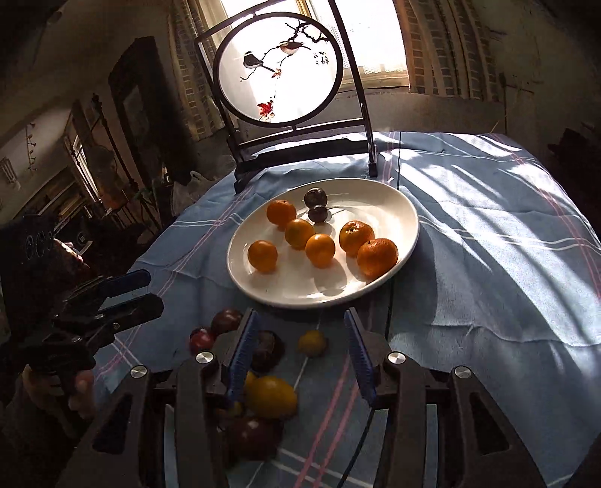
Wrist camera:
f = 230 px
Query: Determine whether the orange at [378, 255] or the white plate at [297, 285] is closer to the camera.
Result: The orange
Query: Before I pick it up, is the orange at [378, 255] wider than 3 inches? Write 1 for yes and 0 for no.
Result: 0
